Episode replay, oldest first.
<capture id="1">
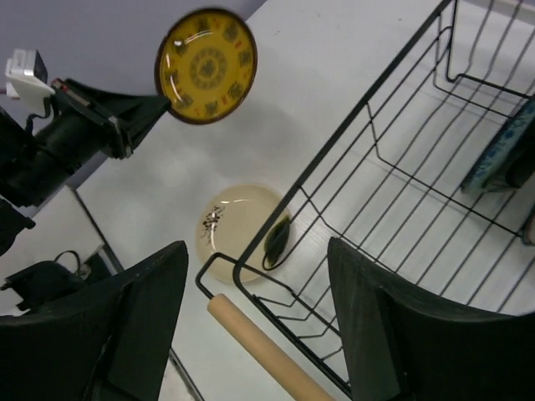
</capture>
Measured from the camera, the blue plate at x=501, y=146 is 40.8 cm away.
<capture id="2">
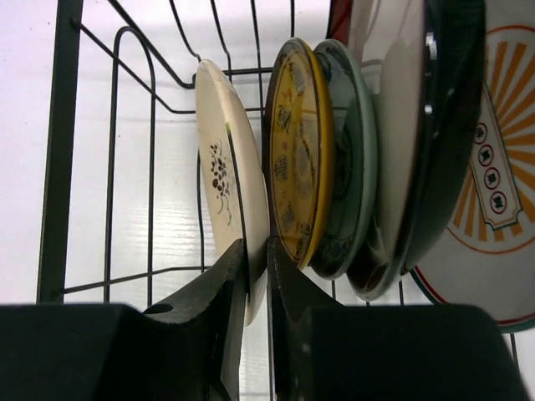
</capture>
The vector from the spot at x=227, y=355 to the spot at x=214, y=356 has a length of 1.5 cm.
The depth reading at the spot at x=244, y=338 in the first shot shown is 24.9 cm.
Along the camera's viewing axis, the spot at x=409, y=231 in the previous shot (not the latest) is 42.2 cm out.
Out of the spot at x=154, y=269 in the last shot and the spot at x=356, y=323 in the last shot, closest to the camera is the spot at x=356, y=323 in the last shot.
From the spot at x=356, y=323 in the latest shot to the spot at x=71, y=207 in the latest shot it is 32.9 cm.
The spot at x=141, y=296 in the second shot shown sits 28.7 cm from the camera.
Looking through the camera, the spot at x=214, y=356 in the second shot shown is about 6.8 cm away.
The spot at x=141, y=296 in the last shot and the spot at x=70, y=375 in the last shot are 28.1 cm apart.
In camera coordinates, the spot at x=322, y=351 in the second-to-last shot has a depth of 40.9 cm.
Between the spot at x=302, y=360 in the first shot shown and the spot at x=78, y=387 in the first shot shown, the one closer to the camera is the spot at x=78, y=387 in the first shot shown.
